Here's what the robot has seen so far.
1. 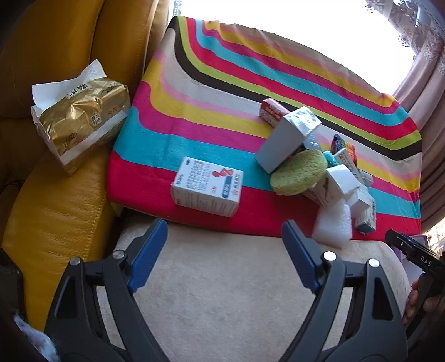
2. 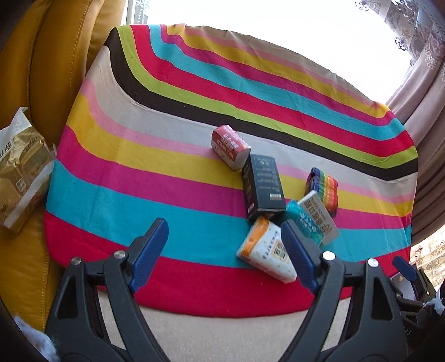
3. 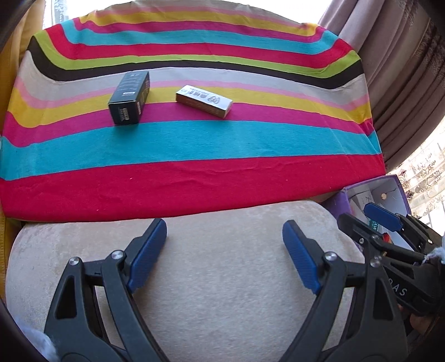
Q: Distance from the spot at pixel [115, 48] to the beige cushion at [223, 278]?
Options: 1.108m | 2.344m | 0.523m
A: 0.523m
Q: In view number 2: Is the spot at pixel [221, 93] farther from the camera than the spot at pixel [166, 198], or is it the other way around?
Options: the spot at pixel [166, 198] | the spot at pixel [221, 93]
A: the spot at pixel [221, 93]
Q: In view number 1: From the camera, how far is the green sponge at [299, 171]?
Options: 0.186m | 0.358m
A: 0.186m
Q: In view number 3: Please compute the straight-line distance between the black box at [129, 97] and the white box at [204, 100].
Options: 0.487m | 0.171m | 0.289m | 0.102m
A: 0.102m
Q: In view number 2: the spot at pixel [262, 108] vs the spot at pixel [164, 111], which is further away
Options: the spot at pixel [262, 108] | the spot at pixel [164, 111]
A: the spot at pixel [262, 108]
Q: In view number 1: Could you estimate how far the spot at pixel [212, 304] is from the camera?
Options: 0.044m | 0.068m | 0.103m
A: 0.103m
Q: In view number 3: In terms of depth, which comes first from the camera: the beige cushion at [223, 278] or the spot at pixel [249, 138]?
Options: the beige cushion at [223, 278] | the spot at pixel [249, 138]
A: the beige cushion at [223, 278]
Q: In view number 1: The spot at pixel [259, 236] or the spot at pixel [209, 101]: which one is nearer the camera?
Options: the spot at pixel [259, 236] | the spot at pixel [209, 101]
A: the spot at pixel [259, 236]
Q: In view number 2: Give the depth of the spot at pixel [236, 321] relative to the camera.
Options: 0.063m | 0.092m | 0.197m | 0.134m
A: 0.134m
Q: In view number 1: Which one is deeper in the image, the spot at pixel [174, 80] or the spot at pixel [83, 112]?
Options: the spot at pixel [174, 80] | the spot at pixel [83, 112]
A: the spot at pixel [174, 80]
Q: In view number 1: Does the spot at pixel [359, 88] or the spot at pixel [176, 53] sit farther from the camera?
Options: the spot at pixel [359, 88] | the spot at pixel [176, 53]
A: the spot at pixel [359, 88]
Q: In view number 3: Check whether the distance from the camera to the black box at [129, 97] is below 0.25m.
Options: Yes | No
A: Yes
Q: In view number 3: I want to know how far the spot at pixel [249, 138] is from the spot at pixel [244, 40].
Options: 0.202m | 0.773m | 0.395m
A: 0.395m
